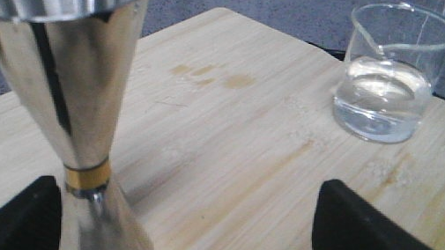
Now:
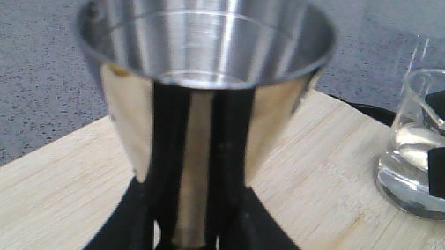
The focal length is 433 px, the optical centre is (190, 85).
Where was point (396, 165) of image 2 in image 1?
[350, 97]
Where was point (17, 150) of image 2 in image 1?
hidden
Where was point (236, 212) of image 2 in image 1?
on the gripper
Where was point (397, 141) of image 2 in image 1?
[350, 73]
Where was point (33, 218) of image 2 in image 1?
[18, 138]
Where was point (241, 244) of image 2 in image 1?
on the gripper
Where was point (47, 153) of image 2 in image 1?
hidden
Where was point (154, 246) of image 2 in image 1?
on the gripper
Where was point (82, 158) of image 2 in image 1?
hidden
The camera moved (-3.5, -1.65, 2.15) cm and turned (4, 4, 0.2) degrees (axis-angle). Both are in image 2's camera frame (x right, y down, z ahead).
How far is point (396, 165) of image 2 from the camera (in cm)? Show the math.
In image 1: (350, 97)
Lens distortion: small
Corrected for the turn = (350, 97) rotated by (-4, -4, -0.2) degrees = (317, 126)
Shift in x = 317 - 396 = -79 px
Pixels from centre = 317 - 190 = 127 px
Depth = (focal length * move right - pixels from centre * move ahead) / shift = (433 * (-3.5) - 127 * 2.15) / (-79) = (-1515.5 - 273.05) / (-79) = -1788.55 / (-79) = 22.6 cm
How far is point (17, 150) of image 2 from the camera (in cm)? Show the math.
In image 1: hidden, so can't triangulate
Depth by eye ~ 26.9 cm
